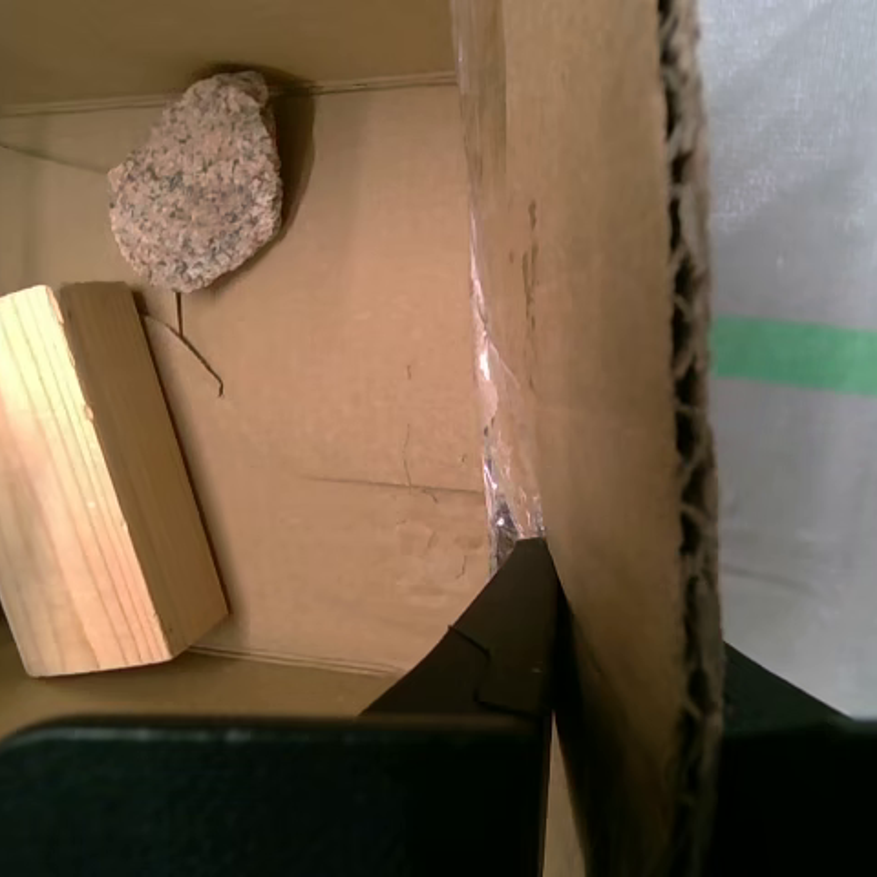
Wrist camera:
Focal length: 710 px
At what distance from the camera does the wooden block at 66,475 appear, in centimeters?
About 21.5 cm
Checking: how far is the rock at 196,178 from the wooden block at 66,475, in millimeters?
About 98 mm
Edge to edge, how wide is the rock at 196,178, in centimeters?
About 5.4 cm
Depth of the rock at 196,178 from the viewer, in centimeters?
About 20.8 cm
